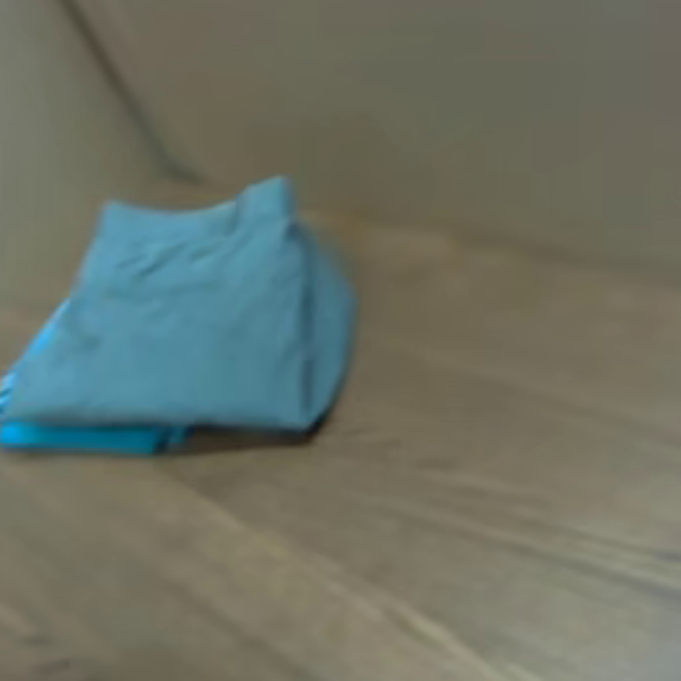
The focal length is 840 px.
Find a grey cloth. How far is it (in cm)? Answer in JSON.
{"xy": [200, 332], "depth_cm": 73.0}
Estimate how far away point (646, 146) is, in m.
0.640
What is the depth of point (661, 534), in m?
0.551
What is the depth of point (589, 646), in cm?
51.5
